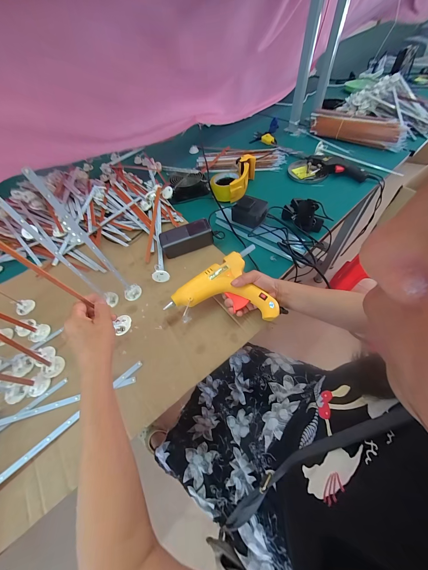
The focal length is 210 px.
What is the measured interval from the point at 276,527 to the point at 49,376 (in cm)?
45.7

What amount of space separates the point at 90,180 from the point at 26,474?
821 mm

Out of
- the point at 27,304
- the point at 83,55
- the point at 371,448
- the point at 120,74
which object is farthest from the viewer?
the point at 120,74

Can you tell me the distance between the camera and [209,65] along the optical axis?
2.725 feet

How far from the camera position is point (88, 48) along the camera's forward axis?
55.1 cm

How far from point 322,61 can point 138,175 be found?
3.891 ft

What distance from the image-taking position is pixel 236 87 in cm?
101.7

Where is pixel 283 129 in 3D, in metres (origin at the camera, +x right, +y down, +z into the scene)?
(0.318, -0.715, 0.967)

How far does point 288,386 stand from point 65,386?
18.44 inches

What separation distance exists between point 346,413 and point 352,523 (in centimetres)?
9.3

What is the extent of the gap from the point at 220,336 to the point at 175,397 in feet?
0.436

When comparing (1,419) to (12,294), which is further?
(12,294)

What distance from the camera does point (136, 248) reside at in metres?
0.569

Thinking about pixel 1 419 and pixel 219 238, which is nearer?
pixel 1 419

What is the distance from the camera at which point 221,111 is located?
1.059m

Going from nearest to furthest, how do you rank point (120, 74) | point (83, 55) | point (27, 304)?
point (27, 304)
point (83, 55)
point (120, 74)

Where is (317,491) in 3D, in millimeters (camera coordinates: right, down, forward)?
(94, 188, 191)

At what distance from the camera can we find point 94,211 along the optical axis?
2.104 ft

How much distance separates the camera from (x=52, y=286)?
0.539 meters

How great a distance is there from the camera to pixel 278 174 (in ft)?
2.498

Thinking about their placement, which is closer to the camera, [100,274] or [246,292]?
[246,292]

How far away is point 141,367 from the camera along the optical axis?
15.43 inches

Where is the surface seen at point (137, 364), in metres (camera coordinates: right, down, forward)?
(-0.142, 0.147, 0.391)
